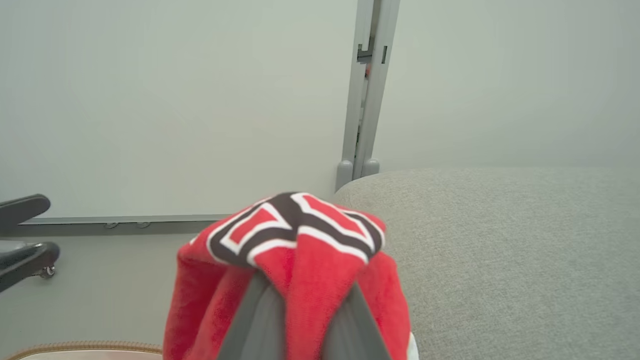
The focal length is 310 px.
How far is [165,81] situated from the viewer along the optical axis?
0.623 metres

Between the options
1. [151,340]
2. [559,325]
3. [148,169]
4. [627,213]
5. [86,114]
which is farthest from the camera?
[148,169]

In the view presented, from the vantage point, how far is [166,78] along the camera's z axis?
0.621 meters

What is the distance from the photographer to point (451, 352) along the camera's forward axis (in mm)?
252

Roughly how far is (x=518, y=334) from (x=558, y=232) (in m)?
0.165

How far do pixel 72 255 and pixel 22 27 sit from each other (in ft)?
1.765

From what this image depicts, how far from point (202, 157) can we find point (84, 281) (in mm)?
408

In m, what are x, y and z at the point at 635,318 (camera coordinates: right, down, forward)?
(0.269, 0.118, 0.267)

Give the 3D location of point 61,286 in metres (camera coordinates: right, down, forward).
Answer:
(-0.606, 0.250, 0.649)

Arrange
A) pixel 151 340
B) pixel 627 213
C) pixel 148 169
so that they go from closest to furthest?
pixel 627 213 < pixel 151 340 < pixel 148 169

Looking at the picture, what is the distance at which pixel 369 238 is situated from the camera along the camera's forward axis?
0.087 m

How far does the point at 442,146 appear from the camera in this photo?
801 millimetres

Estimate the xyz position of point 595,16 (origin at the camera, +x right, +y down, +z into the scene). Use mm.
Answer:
(588, -350, 693)

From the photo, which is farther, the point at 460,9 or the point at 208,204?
the point at 208,204

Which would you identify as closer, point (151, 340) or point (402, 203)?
point (402, 203)

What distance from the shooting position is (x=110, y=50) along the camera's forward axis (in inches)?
22.75

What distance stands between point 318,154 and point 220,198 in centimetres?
27.6

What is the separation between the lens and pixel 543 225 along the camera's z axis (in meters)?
0.373

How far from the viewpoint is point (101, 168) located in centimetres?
69.2

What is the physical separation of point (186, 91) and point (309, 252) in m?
0.666

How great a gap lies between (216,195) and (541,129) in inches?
32.95

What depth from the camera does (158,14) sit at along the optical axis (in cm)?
56.4

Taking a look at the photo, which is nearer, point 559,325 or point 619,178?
point 559,325
